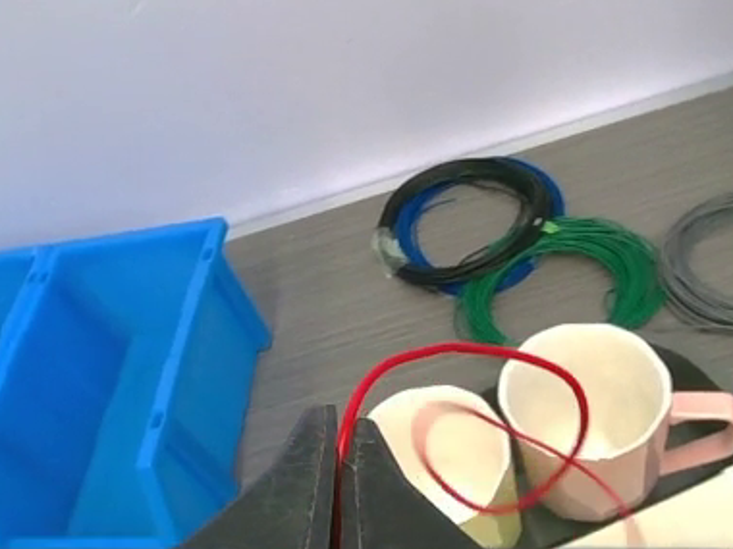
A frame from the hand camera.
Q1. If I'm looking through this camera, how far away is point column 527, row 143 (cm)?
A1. 68.6

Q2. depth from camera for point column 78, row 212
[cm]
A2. 71.4

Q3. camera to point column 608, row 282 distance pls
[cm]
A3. 56.0

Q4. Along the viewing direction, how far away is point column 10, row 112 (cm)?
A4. 63.2

